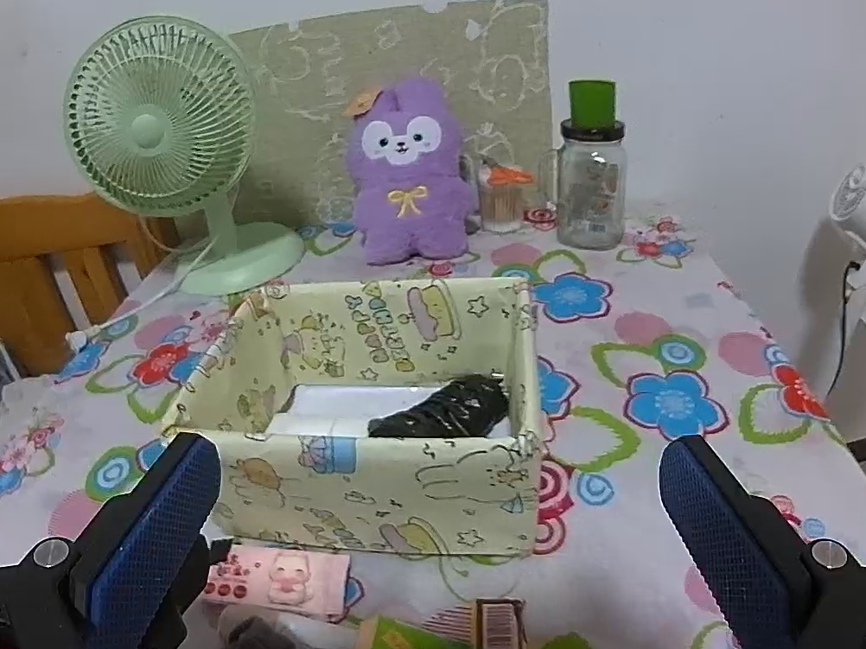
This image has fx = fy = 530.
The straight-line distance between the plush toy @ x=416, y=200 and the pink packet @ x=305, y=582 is 414 mm.
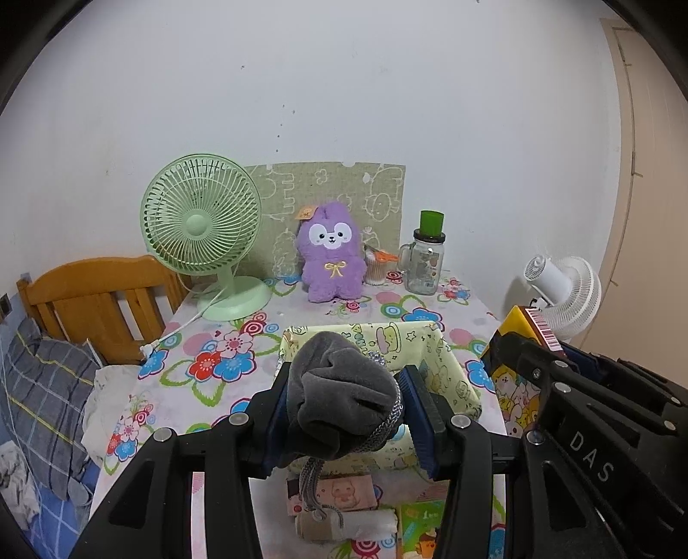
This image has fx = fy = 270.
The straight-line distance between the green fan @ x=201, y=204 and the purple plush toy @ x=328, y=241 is 269 mm.
